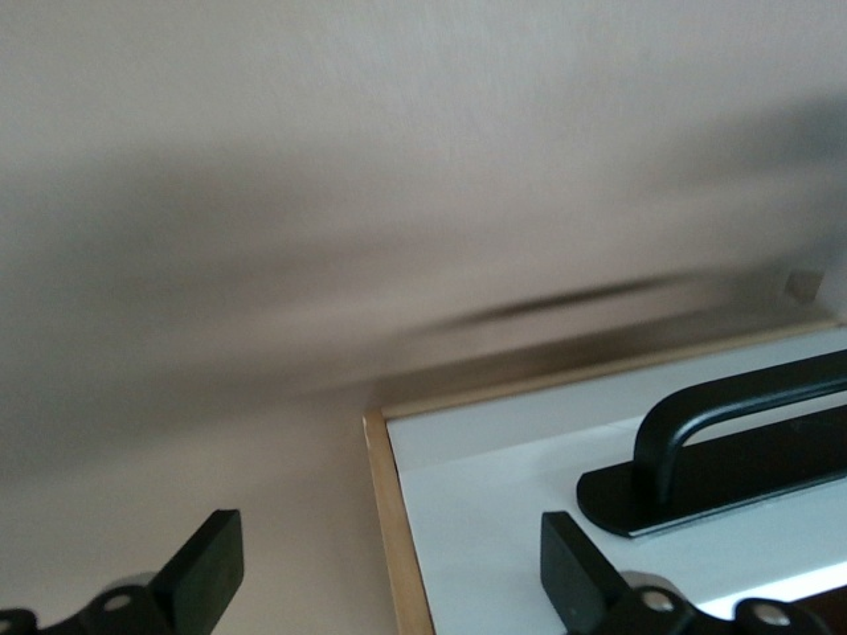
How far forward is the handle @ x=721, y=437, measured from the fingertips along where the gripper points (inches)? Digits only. 3.3
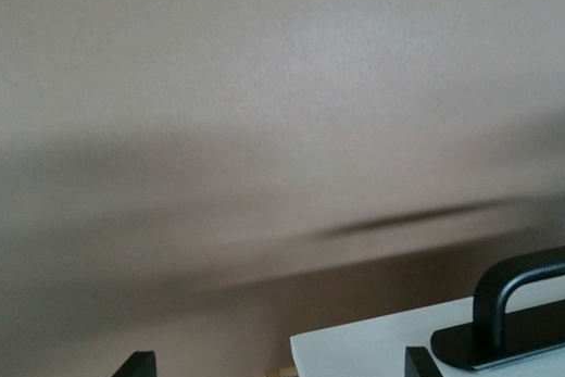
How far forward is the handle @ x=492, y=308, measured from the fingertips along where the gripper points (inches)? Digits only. 0.5
